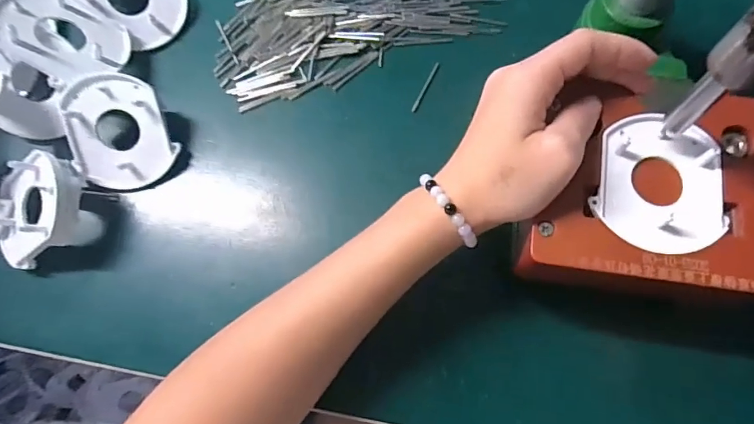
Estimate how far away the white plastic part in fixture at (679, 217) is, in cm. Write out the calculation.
Endpoints: (588, 202), (724, 202)
Actual span ≈ 6.6 cm
Apparent span = 724 - 588 = 136 px
Focal length ≈ 450 px
Distance = focal length * actual span / apparent span = 450 * 6.6 / 136 = 21.8 cm
